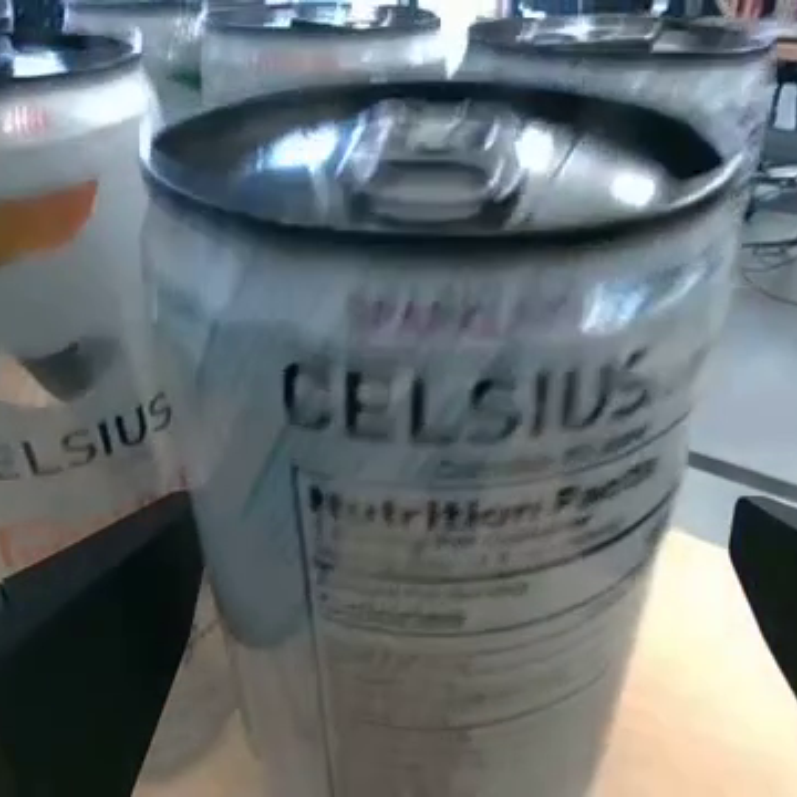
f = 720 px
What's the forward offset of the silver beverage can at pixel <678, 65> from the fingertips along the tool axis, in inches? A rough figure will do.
1 inch

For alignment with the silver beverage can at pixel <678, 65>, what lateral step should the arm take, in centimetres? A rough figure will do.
3 centimetres right

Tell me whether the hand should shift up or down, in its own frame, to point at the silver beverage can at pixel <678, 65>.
up

